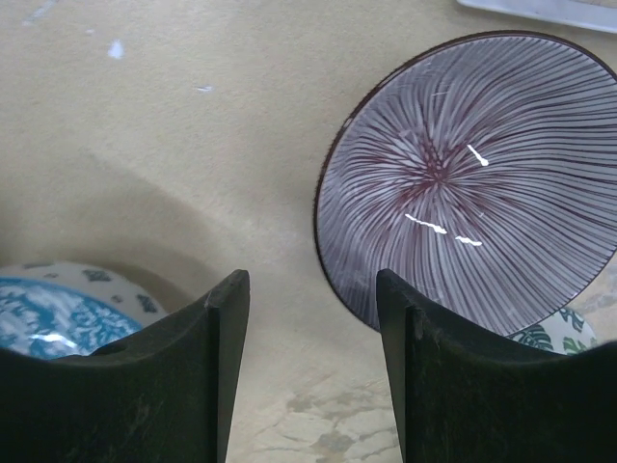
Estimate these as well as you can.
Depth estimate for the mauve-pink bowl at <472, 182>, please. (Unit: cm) 16.5 cm
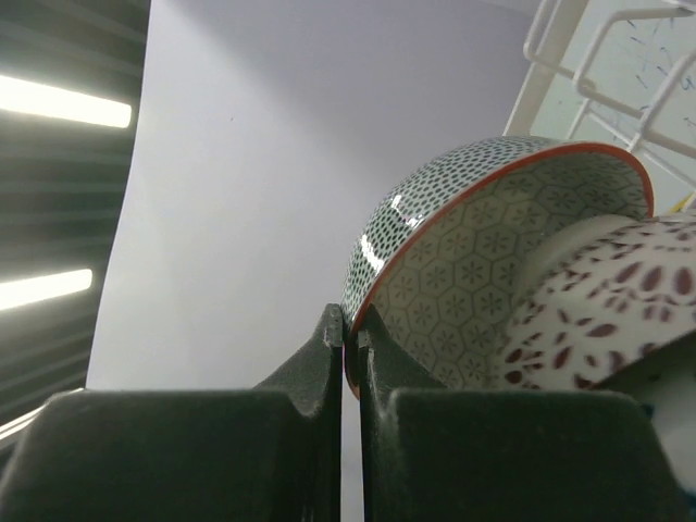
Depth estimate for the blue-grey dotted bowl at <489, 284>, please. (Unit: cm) 17.9 cm
